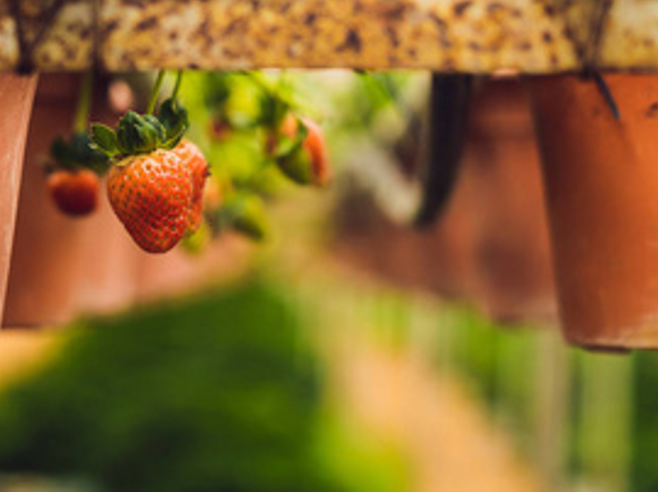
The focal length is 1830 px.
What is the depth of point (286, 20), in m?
0.44
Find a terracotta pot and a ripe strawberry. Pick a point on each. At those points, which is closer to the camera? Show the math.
Terracotta pot: pixel (59, 239), depth ≈ 71.5 cm
Ripe strawberry: pixel (154, 176), depth ≈ 56.8 cm
Depths: 56.8 < 71.5
Closer to the camera: ripe strawberry
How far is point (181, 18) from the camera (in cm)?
44.2
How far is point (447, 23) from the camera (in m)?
0.44
